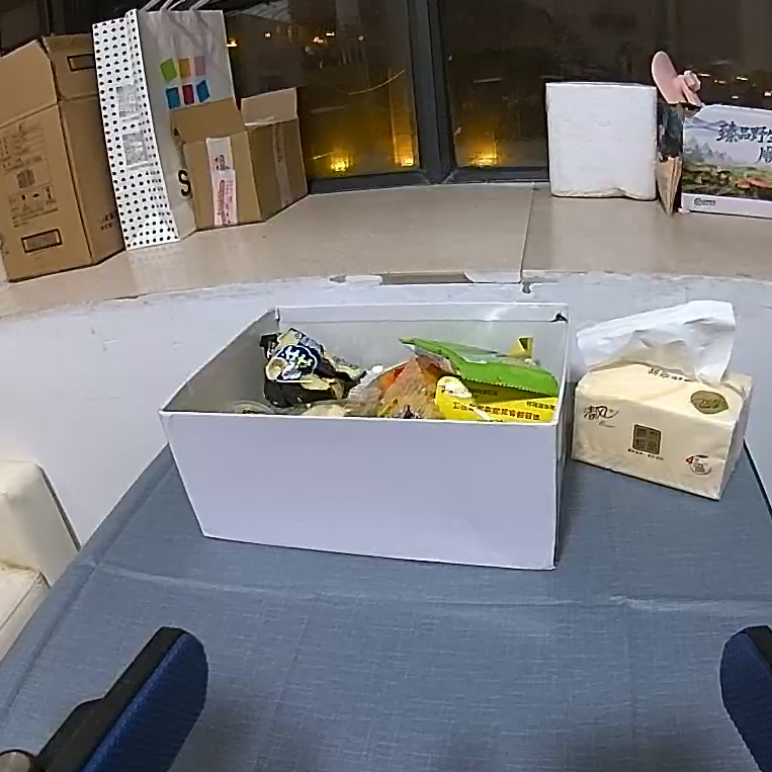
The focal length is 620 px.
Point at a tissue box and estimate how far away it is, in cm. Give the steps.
Location: (651, 424)
Edge pixels: (651, 481), (667, 371)
Size in the image = sqrt((667 - 651)^2 + (481 - 371)^2) = 111 px
Real size ≈ 9.1 cm
Depth = focal length * real size / size in the image = 620 * 9.1 / 111 = 50.8 cm
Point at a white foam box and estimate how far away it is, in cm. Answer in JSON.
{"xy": [443, 492], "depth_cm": 40.3}
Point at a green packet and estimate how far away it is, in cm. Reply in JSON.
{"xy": [470, 364], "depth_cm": 44.8}
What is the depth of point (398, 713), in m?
0.341
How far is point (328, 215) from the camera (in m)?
0.891
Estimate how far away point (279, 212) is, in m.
0.963
